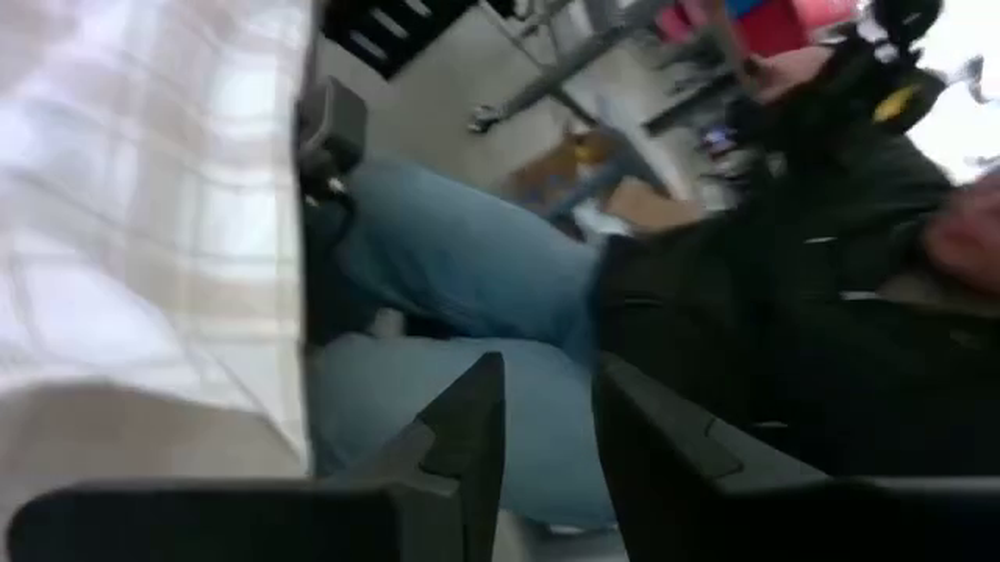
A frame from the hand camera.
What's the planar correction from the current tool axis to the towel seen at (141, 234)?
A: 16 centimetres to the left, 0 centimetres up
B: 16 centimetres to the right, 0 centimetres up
A
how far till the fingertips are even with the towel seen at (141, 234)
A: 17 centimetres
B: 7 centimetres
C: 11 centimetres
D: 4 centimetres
C
